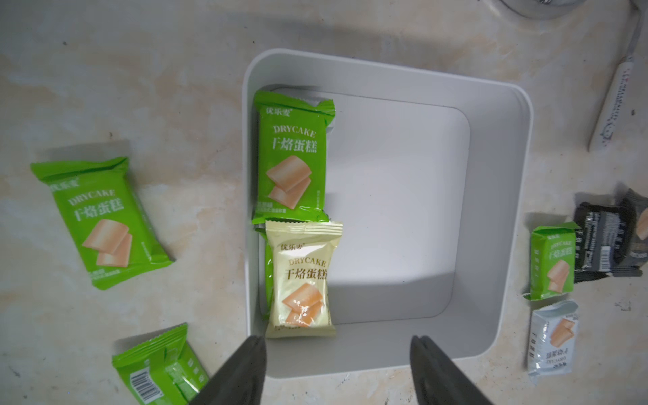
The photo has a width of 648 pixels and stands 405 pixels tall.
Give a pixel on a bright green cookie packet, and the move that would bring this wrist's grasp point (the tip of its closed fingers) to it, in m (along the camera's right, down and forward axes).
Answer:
(291, 157), offset (-0.025, -0.082, 0.051)

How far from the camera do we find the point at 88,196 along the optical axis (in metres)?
0.148

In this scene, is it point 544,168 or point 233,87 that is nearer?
point 233,87

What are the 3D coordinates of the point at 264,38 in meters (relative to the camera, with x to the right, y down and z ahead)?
(-0.046, -0.115, 0.162)

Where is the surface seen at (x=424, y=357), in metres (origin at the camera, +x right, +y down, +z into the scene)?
(0.033, 0.048, 0.079)

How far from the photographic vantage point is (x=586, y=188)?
0.775 ft

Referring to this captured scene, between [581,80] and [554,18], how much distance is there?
6.3 centimetres

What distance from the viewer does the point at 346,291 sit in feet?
0.650

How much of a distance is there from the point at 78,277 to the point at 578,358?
508 mm

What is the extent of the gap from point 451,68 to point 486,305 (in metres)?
0.184

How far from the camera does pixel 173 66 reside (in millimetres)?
155

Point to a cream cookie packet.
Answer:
[302, 280]

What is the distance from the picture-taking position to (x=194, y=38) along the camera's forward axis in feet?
0.507

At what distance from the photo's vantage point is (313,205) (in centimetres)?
15.3

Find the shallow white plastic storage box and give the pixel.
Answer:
[495, 210]

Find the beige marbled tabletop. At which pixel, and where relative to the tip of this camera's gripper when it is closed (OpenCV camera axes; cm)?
(176, 70), offset (-10.5, -14.1, 6.1)

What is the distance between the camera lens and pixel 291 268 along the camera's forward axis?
158 mm

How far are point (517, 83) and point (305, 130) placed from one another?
203 millimetres

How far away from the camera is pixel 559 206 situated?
0.232 m

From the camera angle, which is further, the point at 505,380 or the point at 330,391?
the point at 505,380
